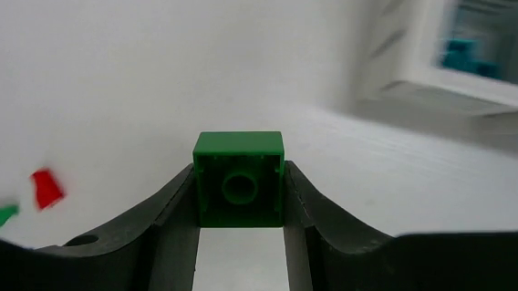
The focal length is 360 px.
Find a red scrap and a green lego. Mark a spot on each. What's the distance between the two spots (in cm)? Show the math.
Red scrap: pixel (49, 193), depth ≈ 31.3 cm
Green lego: pixel (238, 165), depth ≈ 13.2 cm
Difference across the image ≈ 18.0 cm
Depth difference = 31.3 − 13.2 = 18.1 cm
Total distance = √(difference across the image² + depth difference²) = √(18.0² + 18.1²) = 25.5 cm
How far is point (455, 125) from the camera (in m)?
0.30
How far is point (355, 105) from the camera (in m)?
0.31
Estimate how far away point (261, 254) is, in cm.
31.2
